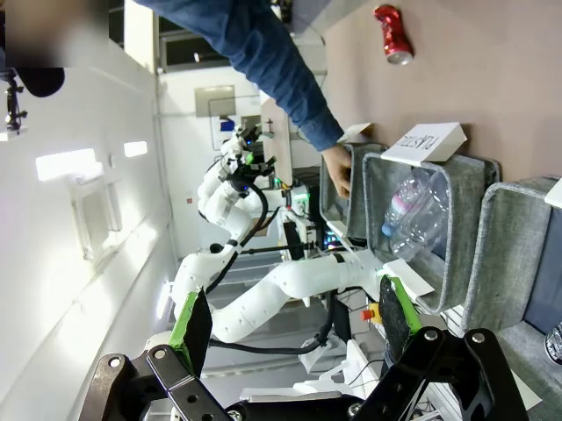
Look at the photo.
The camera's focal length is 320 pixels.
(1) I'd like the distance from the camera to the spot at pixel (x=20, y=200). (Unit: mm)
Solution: 1563mm.
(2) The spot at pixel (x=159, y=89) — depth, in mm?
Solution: 5066mm.
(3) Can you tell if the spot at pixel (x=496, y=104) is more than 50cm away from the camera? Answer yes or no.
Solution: No.
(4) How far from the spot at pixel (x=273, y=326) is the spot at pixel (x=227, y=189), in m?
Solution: 3.745m.
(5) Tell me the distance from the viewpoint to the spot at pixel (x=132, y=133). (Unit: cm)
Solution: 373.0cm.
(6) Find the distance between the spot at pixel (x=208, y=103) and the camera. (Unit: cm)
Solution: 526.7cm.
